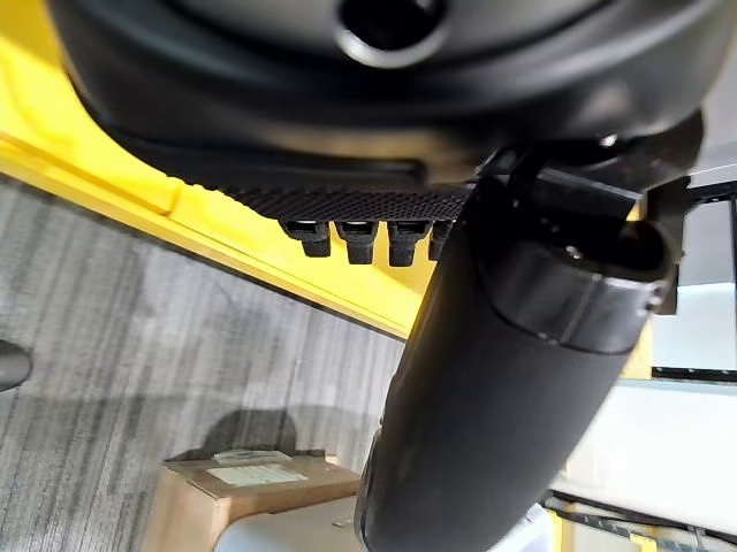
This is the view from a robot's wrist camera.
**Question:** How much is the distance from point (301,208) to point (547,375), in cm?
**Answer:** 6.9

**Question:** How far does point (301,208) lie from the point of view of this shot, in cm?
**Answer:** 9.0

**Question:** Is the camera closer to point (441,39) than to point (109,275)?
**Answer:** yes

**Question:** Next: point (547,375) or point (331,316), which is closer to the camera?
**Answer:** point (547,375)

**Question:** Distance of point (631,293) from the lens, in cm?
**Answer:** 4.9

